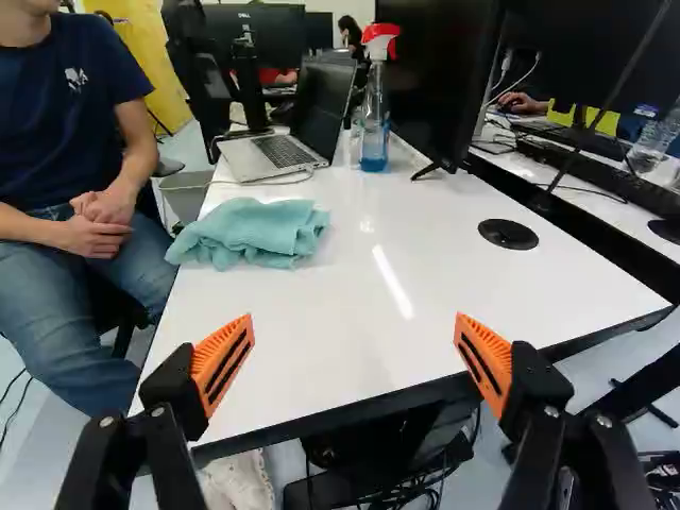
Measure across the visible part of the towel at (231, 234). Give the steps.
Actual span ~ 18.8 cm
Opposite edges: (180, 234), (322, 234)
Span in the image = 322 - 180 = 142 px
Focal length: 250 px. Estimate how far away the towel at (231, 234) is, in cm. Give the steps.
Distance = focal length * actual span / span in the image = 250 * 18.8 / 142 = 33.1 cm
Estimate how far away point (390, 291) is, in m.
0.308
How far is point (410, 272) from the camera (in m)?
0.335
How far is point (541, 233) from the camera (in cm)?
40.9
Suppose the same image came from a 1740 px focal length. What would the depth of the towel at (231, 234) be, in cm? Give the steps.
Distance = focal length * actual span / span in the image = 1740 * 18.8 / 142 = 230.4 cm
